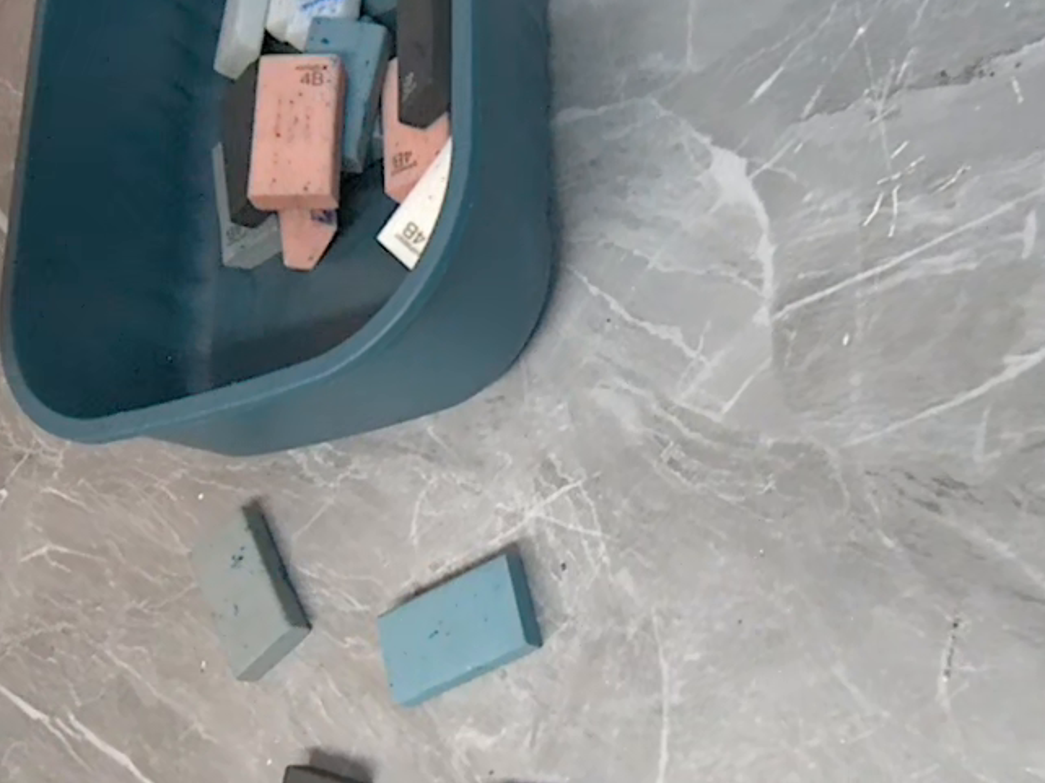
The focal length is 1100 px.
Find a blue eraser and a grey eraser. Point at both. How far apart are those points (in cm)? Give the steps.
Blue eraser: at (458, 632), depth ≈ 29.7 cm
Grey eraser: at (241, 578), depth ≈ 33.3 cm
Gap across the image ≈ 7.3 cm
Depth gap = 33.3 − 29.7 = 3.6 cm
Distance = √(gap across the image² + depth gap²) = √(7.3² + 3.6²) = 8.1 cm
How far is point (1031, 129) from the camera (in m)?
0.27
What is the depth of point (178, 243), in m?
0.38
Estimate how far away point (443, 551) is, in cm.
31.7
